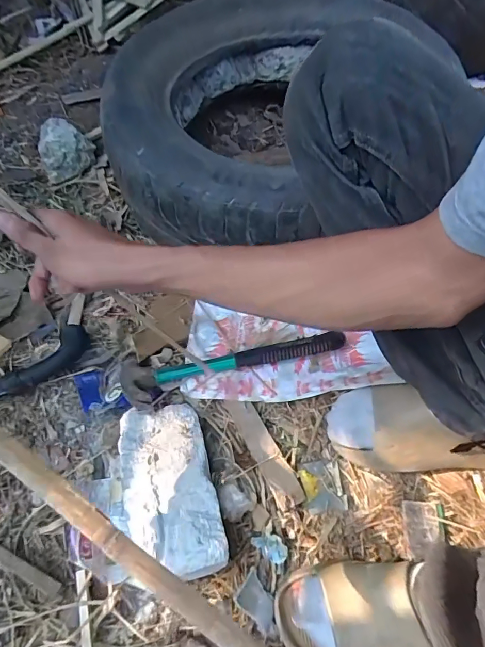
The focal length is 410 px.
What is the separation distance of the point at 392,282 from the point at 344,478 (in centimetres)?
31.7

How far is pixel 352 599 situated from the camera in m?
0.42

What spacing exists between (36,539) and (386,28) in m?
0.63

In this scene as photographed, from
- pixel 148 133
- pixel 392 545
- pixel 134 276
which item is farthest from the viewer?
pixel 148 133

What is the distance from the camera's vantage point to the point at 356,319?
33.4cm

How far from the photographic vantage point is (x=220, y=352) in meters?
0.64

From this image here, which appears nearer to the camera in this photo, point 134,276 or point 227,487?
point 134,276

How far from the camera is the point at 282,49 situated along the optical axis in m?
0.80

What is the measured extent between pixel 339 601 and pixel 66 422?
0.41m

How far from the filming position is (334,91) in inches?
11.34

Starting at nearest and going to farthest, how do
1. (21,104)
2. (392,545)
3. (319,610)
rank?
(319,610), (392,545), (21,104)

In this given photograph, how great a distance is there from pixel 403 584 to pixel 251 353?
0.32m

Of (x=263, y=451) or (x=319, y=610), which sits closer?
(x=319, y=610)

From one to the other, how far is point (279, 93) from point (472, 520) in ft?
2.87

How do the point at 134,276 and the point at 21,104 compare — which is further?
the point at 21,104

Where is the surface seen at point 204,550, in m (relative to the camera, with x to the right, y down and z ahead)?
(-0.040, 0.242, 0.438)

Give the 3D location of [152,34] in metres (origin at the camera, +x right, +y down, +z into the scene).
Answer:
(-0.159, -0.512, 0.729)

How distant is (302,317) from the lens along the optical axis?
341mm

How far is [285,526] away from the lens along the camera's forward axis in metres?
0.49

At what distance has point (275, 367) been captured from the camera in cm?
60.4

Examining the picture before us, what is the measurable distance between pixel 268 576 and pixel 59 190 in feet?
2.48

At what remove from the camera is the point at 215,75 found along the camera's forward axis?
2.697 ft

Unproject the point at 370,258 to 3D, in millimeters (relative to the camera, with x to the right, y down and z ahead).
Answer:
(99, -50, 319)
